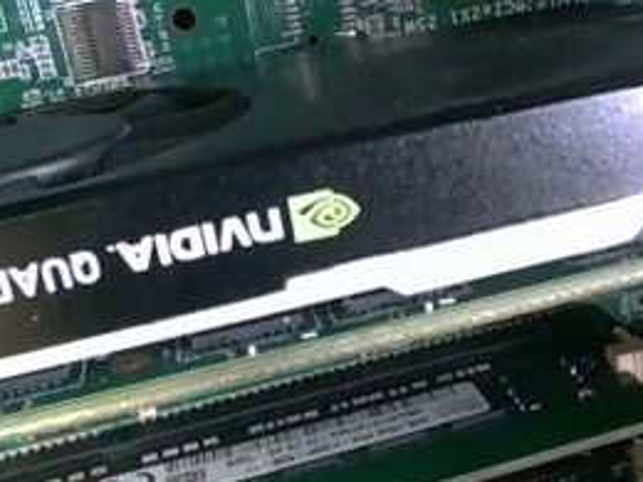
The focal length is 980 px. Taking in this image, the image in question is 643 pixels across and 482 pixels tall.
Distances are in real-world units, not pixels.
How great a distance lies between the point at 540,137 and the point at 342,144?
1.4 cm

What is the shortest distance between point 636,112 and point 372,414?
0.08m

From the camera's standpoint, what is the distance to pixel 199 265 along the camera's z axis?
0.07 metres

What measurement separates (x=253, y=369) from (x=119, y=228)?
1.3 cm

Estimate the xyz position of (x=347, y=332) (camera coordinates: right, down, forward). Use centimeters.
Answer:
(0.2, 0.7, 7.0)

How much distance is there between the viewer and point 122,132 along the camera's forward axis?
8.5cm

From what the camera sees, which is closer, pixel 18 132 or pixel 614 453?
pixel 18 132

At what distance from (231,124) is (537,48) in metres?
0.03

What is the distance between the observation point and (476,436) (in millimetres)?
128

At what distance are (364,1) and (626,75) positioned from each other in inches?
2.76

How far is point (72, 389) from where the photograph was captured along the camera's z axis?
69mm

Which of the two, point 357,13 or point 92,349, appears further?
point 357,13

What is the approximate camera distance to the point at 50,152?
0.08 metres

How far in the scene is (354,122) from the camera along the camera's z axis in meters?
0.07

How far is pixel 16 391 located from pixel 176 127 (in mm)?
26

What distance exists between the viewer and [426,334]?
70 mm

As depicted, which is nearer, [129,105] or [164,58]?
[129,105]

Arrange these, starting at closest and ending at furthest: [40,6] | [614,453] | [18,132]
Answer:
1. [18,132]
2. [40,6]
3. [614,453]

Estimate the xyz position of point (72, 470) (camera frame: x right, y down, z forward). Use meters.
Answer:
(-0.035, 0.032, 0.139)

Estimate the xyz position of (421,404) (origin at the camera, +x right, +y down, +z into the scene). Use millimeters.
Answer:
(14, 23, 136)

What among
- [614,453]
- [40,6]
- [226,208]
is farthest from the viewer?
[614,453]

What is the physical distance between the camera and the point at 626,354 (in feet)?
0.44

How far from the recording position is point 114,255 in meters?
0.07
